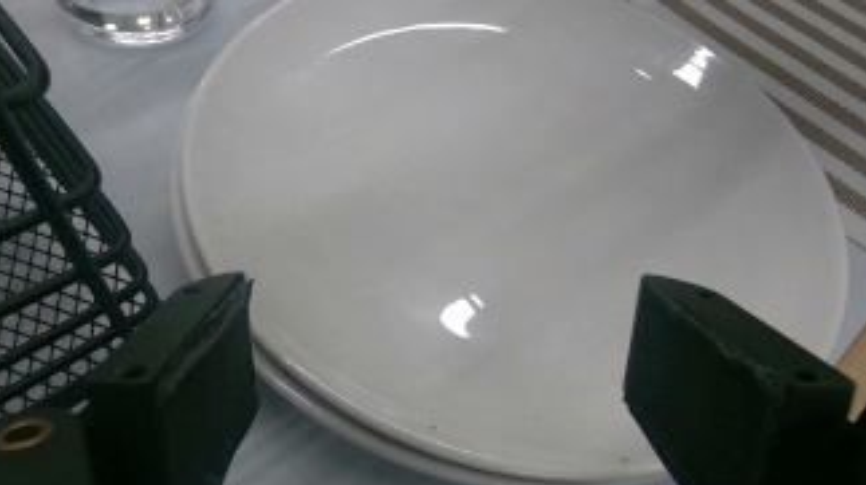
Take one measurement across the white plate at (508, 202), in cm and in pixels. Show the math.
Physical span ≈ 19.7 cm
Edges: (183, 246), (845, 246)
Span in the image = 845 - 183 = 662 px
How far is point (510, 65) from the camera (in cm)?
22.4
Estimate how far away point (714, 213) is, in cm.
20.0
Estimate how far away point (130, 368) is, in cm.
6.9
